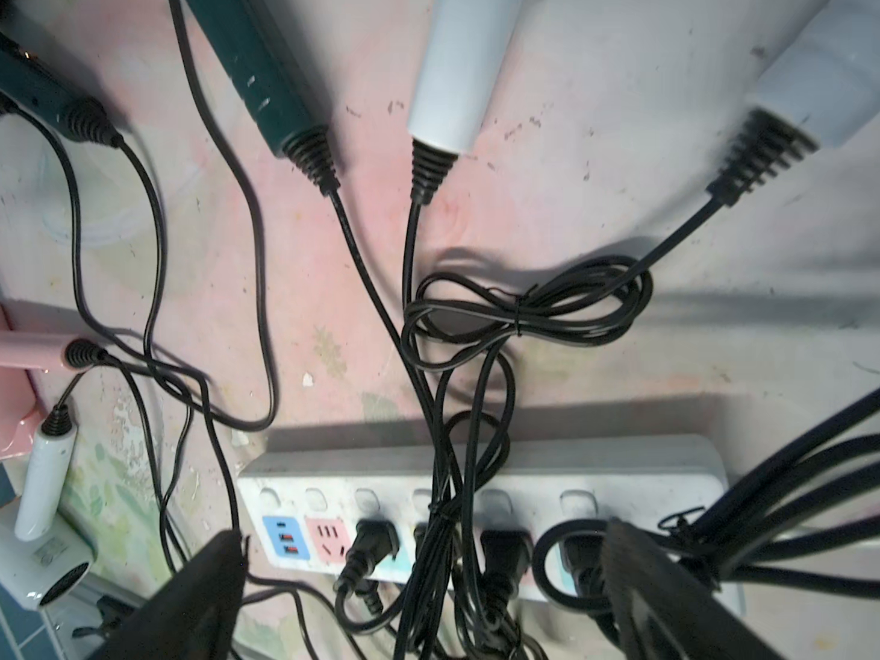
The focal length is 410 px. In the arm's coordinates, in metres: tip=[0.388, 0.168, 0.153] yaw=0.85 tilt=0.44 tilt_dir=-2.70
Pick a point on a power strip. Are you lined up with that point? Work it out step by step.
Power strip: at (635, 480)
Where the gripper would land: (518, 338)
Gap right in the image ≈ 0.060 m
Gap up in the image ≈ -0.044 m
Image right, in the arm's axes = (cos(yaw), sin(yaw)) = (cos(0.85), sin(0.85)) = (0.660, 0.751)
Image up, in the arm's axes = (-sin(yaw), cos(yaw)) = (-0.751, 0.660)
Move = gap right · image right + gap up · image up = 0.060 · (0.660, 0.751) + (-0.044) · (-0.751, 0.660) = (0.073, 0.016) m
Goal = tip + move = (0.388, 0.168) + (0.073, 0.016) = (0.461, 0.184) m
Length of the move = √(0.073² + 0.016²) = 0.075 m
Lined up (within 0.02 m)? 0.075 ≥ 0.02, so no
